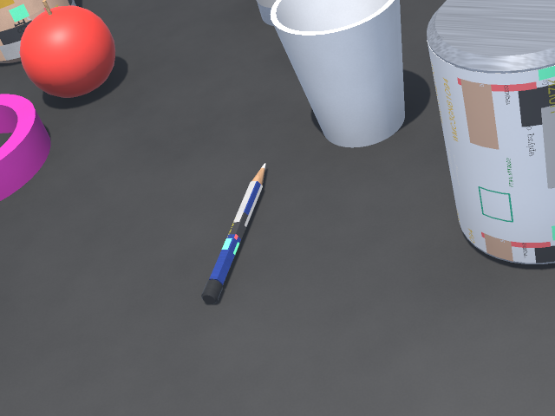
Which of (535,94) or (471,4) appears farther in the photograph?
(471,4)

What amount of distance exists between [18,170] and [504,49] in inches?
13.00

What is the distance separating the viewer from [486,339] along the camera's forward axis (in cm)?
37.0

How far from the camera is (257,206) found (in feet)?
1.565

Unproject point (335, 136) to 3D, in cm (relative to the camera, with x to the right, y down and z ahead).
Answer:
(3.2, -4.0, 49.4)

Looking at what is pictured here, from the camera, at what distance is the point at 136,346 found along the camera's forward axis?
16.56 inches

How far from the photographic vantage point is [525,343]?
0.363 metres

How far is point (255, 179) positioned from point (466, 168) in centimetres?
14.2

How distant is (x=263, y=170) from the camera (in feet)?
1.611

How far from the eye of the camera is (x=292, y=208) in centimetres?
46.8

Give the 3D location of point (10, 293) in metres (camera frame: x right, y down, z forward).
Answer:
(-0.144, 0.046, 0.476)

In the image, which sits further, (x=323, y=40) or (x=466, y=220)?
(x=323, y=40)

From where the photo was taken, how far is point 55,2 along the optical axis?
68.0 cm

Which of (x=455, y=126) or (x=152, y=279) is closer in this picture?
(x=455, y=126)

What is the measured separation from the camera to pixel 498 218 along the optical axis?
0.380 m

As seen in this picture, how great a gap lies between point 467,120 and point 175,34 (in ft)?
1.154

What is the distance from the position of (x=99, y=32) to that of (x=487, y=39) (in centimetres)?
32.9

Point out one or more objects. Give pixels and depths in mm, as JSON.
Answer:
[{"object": "pencil", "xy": [233, 240], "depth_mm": 449}]
